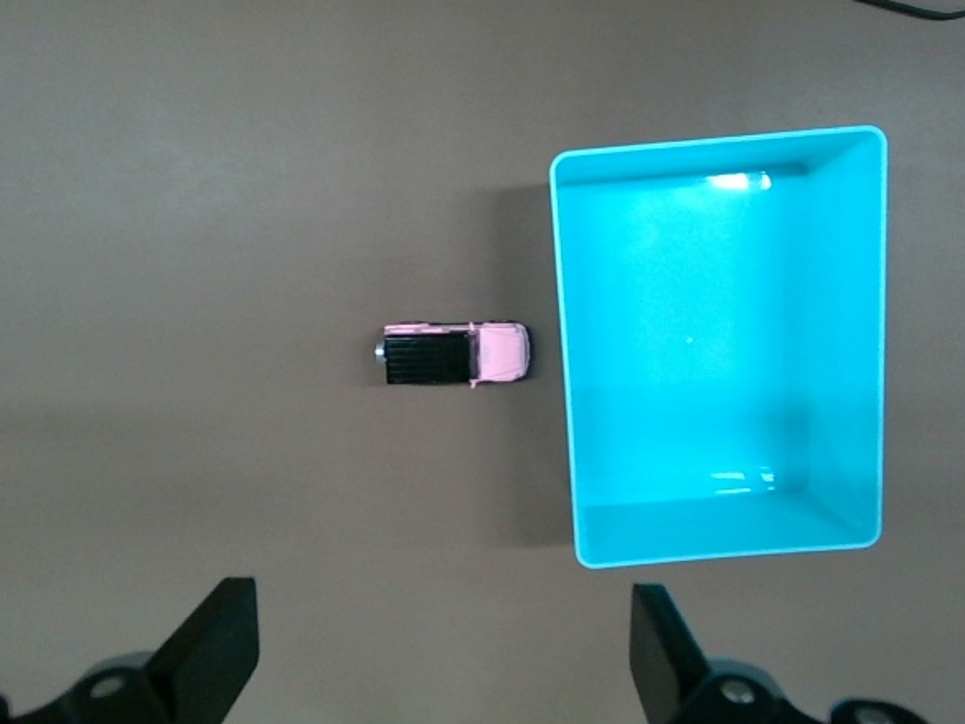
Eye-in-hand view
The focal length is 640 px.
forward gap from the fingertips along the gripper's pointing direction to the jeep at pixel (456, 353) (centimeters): 38
